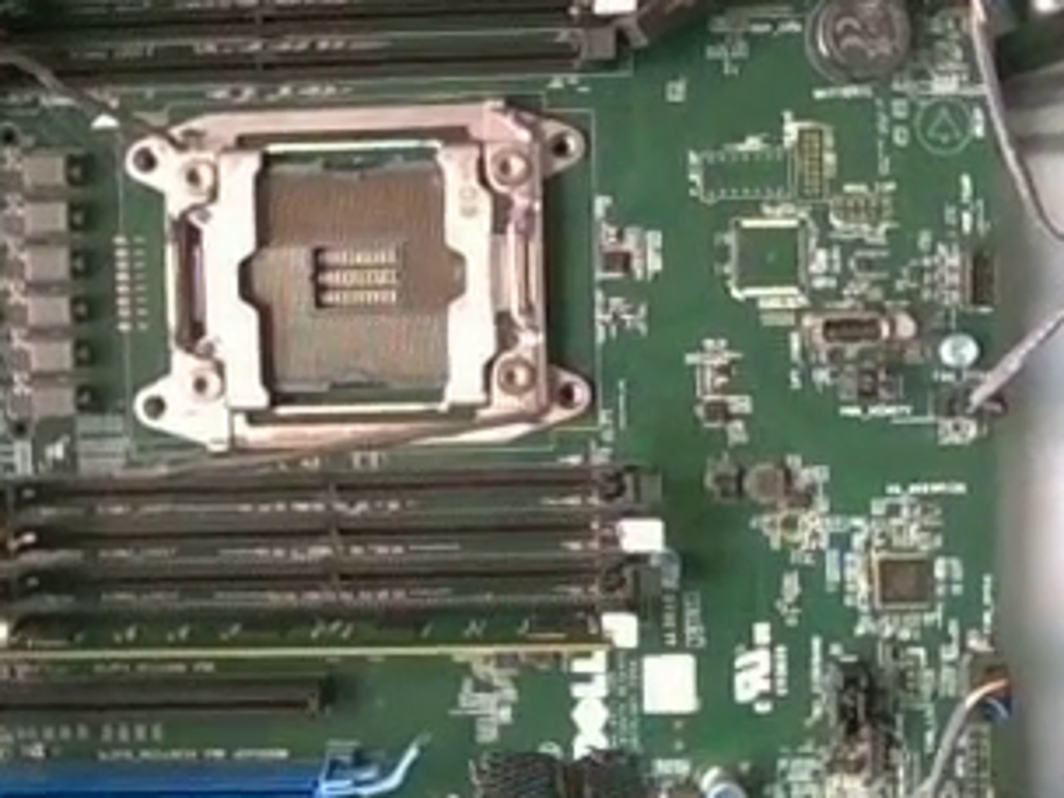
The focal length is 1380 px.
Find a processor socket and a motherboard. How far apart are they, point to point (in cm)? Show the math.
Processor socket: at (358, 250), depth ≈ 31.1 cm
Motherboard: at (334, 372), depth ≈ 31.2 cm
Offset in the image plane ≈ 2.8 cm
Depth offset = 31.2 - 31.1 = 0.1 cm
Total distance = √(offset in the image plane² + depth offset²) = √(2.8² + 0.1²) = 2.8 cm
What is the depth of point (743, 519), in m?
0.314
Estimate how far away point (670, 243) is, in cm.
31.1
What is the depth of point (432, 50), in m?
0.307
